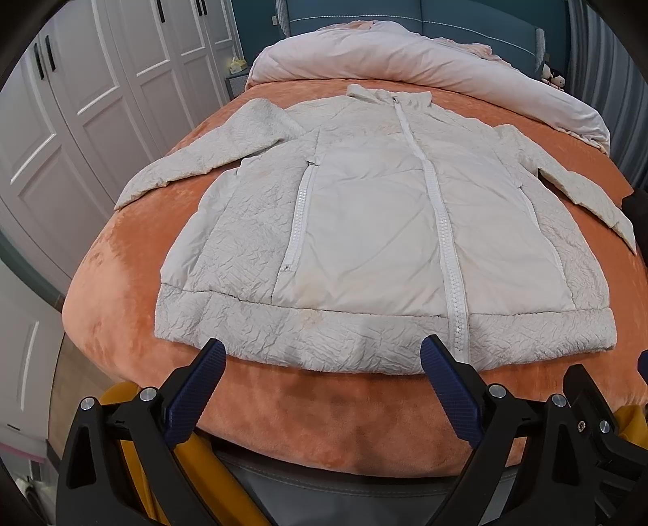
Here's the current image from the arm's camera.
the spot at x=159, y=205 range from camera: 0.371 meters
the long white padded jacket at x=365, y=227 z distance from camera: 0.234 meters
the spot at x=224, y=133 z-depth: 0.435 meters
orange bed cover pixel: x=122, y=308
